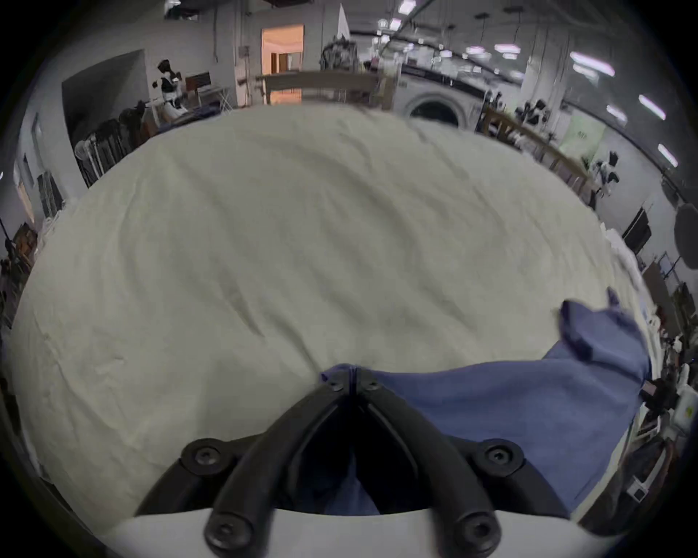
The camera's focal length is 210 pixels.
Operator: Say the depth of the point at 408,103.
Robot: About 947 mm.
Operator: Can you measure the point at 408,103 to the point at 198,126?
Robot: About 1166 mm.
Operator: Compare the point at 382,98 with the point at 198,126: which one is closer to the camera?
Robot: The point at 198,126.
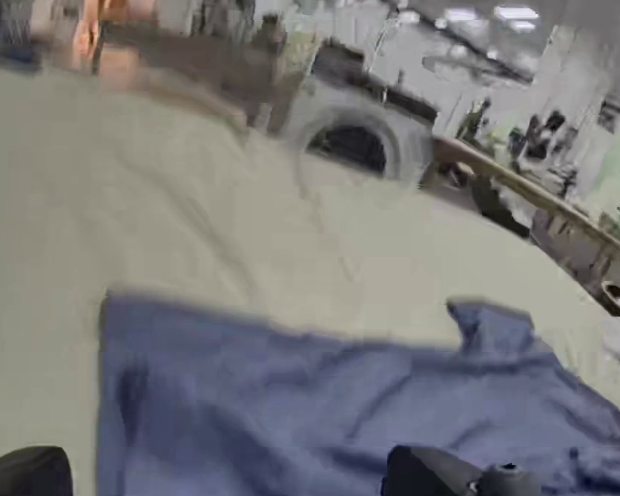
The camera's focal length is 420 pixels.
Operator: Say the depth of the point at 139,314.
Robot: About 320 mm.
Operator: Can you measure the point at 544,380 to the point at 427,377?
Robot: About 250 mm.
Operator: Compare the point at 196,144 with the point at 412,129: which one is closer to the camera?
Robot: The point at 196,144.
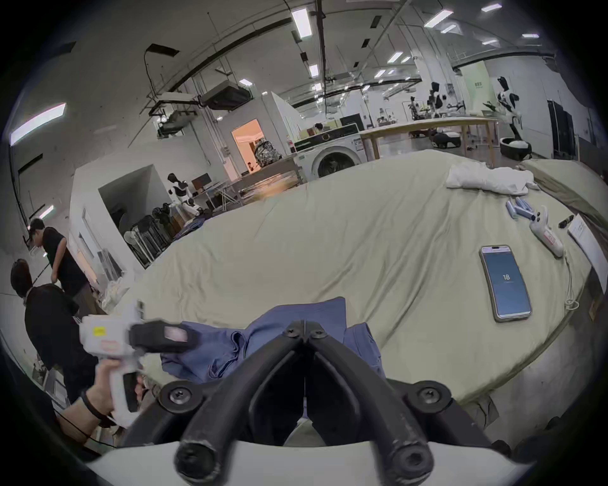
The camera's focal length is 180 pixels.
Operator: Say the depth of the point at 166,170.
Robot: About 4085 mm.
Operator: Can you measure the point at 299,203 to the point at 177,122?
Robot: About 6315 mm.
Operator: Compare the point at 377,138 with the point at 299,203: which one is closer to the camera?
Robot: The point at 299,203.
